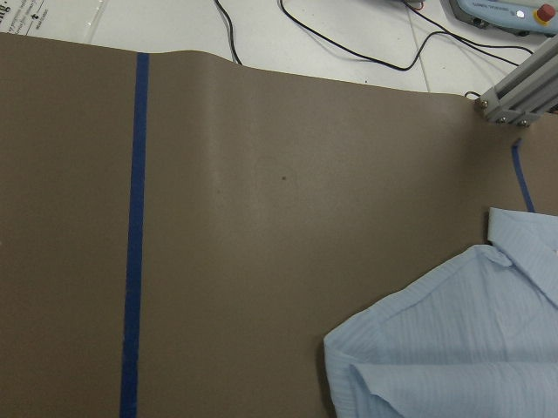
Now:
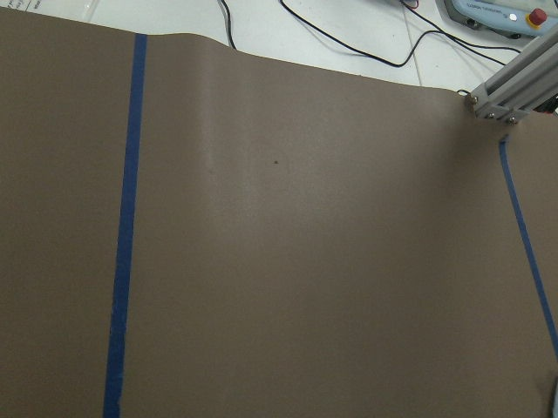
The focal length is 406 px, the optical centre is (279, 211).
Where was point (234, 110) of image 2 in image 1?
[240, 126]
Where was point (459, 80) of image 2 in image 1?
[467, 81]
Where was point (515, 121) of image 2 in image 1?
[527, 124]
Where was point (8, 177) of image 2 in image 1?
[14, 206]
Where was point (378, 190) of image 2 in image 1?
[389, 202]
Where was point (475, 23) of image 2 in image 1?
[482, 22]
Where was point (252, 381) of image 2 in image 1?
[267, 407]
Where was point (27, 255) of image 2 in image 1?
[36, 286]
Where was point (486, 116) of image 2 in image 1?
[498, 120]
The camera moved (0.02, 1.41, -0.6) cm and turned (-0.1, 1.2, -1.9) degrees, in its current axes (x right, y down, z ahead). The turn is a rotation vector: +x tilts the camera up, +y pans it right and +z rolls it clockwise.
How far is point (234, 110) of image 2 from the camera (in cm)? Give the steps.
Same point in image 1: (240, 126)
Lens distortion: small
Without the rotation = (240, 126) rotated by (0.1, -1.2, 1.9) degrees = (234, 124)
Disparity in y = 124 − 110 = 14 px
Pixels from centre = 124 − 211 = -87 px
Depth = (focal length × move down − pixels from centre × move ahead) / disparity = (406 × 1.41 − (-87) × (-0.6)) / 14 = (572.46 − 52.2) / 14 = 520.26 / 14 = 37.2 cm
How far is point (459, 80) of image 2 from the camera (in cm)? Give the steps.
Same point in image 1: (467, 81)
Lens distortion: small
Without the rotation = (467, 81) rotated by (0.1, -1.2, 1.9) degrees = (461, 88)
Disparity in y = 88 − 80 = 8 px, too small to triangulate
Estimated depth ≈ 65.9 cm
